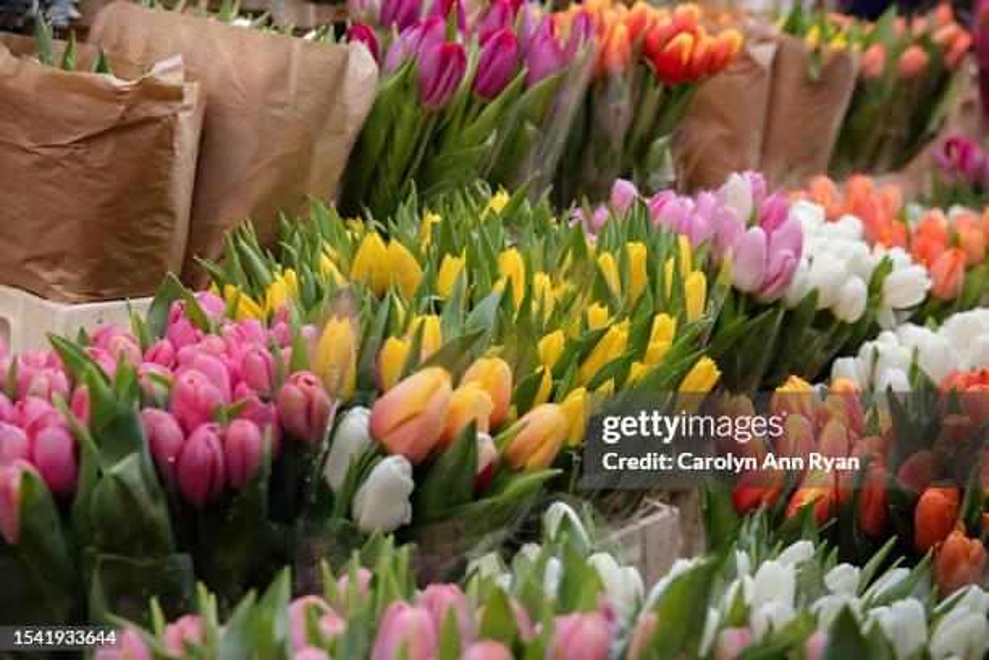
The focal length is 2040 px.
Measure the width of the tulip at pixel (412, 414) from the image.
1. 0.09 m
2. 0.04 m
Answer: 2. 0.04 m
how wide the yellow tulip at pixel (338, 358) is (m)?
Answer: 0.03 m
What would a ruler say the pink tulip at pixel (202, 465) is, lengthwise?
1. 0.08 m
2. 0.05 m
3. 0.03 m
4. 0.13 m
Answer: 2. 0.05 m
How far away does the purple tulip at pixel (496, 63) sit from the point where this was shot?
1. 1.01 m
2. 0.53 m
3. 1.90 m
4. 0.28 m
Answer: 3. 1.90 m
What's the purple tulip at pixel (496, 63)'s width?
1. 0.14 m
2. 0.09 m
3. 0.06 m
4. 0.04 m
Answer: 4. 0.04 m
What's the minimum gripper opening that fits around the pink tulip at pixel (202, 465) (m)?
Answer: 0.03 m
